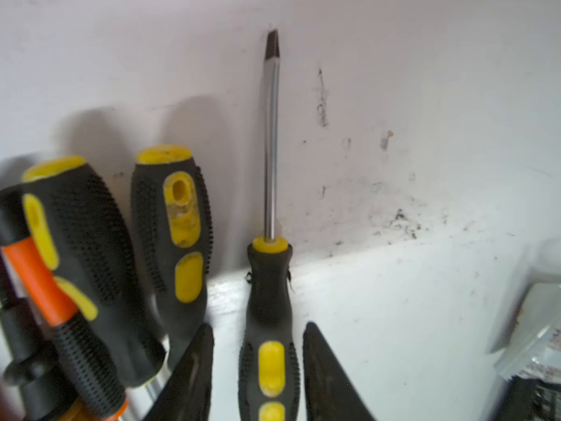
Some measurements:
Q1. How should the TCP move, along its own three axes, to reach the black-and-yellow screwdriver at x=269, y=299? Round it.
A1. 0.00 m right, 0.01 m up and 0.01 m forward

